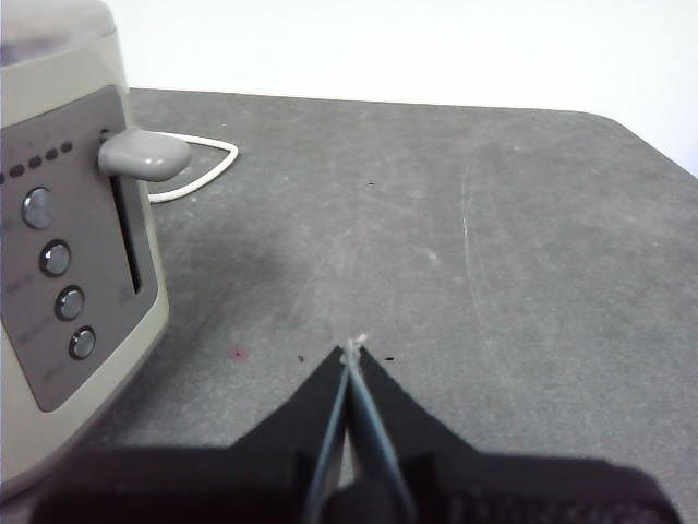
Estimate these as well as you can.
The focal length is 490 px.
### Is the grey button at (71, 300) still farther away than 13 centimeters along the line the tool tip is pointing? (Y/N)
N

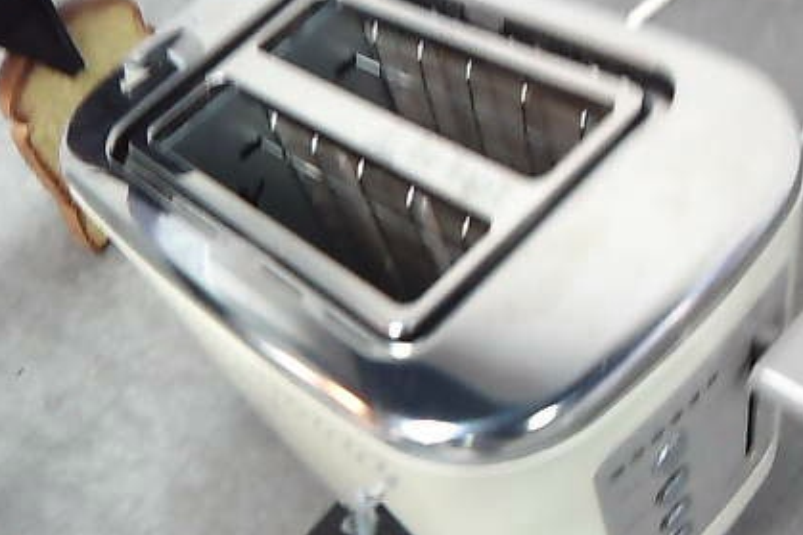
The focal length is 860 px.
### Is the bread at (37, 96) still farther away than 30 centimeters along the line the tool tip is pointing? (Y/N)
Y

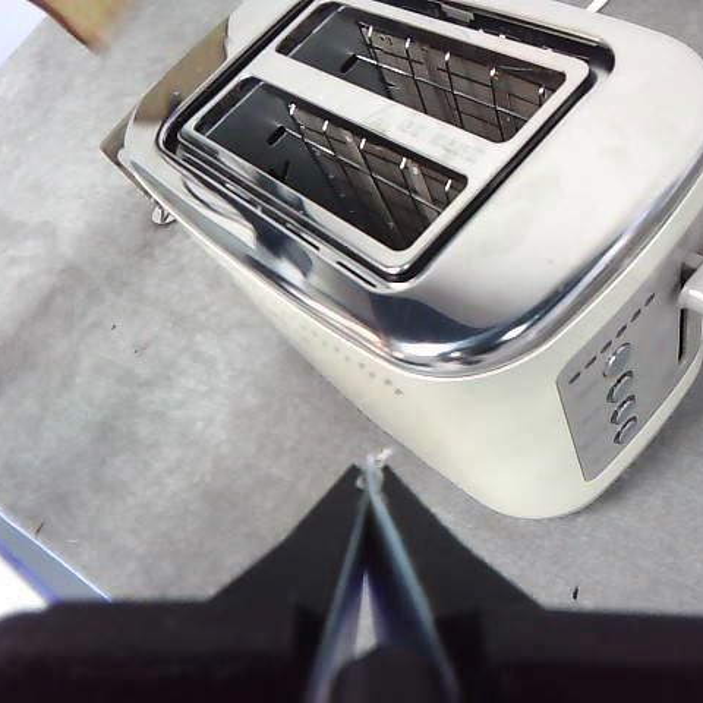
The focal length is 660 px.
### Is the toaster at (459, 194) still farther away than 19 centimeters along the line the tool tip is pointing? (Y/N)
N

